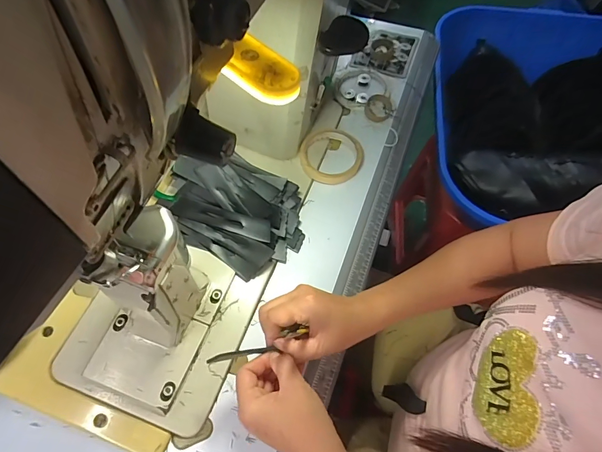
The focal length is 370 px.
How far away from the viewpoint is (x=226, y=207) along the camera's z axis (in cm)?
48.0

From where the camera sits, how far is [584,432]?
214mm

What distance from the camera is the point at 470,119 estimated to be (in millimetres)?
740

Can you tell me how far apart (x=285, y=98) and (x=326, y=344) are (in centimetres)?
23.0

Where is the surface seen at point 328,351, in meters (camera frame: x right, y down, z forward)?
(0.027, 0.120, 0.357)

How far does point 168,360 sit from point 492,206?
1.844ft

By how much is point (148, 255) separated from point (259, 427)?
17.0 cm

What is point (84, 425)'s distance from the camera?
0.38m

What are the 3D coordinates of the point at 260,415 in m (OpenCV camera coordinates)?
(-0.034, 0.159, 0.310)

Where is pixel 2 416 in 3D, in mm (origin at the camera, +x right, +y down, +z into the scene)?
(-323, 206, 398)

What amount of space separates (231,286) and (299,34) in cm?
29.4

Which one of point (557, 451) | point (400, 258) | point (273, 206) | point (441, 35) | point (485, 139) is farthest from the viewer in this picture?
point (400, 258)

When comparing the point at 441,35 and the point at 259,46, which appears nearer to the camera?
the point at 259,46

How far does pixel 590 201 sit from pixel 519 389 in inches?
7.82

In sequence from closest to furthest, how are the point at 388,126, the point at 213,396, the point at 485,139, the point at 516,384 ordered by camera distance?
the point at 516,384 → the point at 213,396 → the point at 388,126 → the point at 485,139

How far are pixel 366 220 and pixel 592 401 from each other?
33.0 centimetres

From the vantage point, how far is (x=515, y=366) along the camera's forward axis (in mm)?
269

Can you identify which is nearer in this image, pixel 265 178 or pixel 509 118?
pixel 265 178

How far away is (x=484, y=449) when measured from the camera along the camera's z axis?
25.5 cm

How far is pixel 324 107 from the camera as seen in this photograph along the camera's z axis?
619 mm

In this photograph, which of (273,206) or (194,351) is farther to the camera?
(273,206)

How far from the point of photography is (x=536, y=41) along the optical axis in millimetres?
880

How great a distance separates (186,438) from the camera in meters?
0.39
